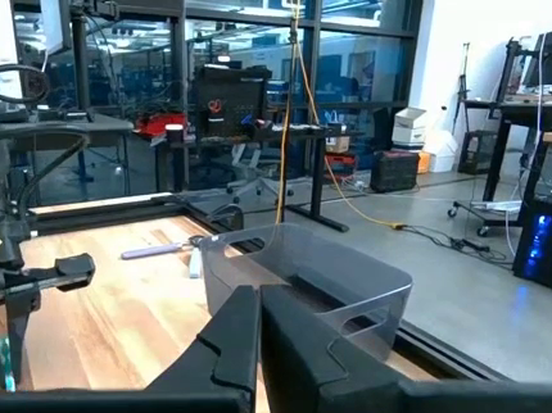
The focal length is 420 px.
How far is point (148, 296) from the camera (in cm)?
51.4
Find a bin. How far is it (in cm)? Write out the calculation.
Pixel: (354, 289)
Opposite edges: (203, 256), (403, 309)
Size in pixels = √((403 − 203)² + (309 − 256)²) = 207 px
Physical size ≈ 21.0 cm
Distance = focal length × physical size ÷ size in pixels = 420 × 21.0 ÷ 207 = 42.6 cm
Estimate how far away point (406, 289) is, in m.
0.363
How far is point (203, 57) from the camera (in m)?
3.870
